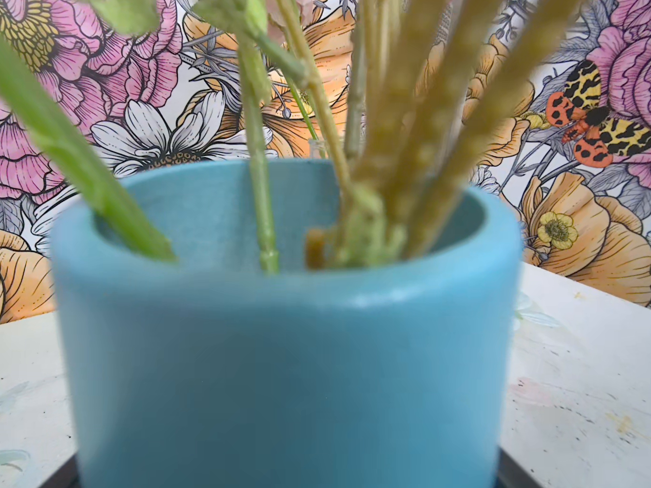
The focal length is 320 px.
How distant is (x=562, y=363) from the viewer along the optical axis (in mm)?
363

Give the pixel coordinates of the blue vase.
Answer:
(290, 362)

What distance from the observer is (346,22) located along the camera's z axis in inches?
20.59

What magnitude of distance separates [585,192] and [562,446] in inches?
17.62

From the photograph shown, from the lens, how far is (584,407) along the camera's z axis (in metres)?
0.312

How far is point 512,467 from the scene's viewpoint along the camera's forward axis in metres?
0.067

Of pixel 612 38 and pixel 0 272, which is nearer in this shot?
pixel 0 272

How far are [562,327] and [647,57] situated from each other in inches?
14.90

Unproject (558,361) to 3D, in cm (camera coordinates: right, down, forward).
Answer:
(23.8, 11.4, 36.4)

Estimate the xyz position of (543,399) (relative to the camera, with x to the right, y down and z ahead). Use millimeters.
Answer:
(194, 132, 316)

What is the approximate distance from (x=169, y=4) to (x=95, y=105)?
145 millimetres

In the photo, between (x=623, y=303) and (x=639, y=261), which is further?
(x=639, y=261)

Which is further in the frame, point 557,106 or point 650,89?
point 557,106

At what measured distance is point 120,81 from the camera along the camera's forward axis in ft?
1.184

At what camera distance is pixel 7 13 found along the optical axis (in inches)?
11.28

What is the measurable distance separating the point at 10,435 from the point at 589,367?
0.531m

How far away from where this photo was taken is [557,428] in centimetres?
28.9

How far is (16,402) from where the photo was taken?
25.0cm
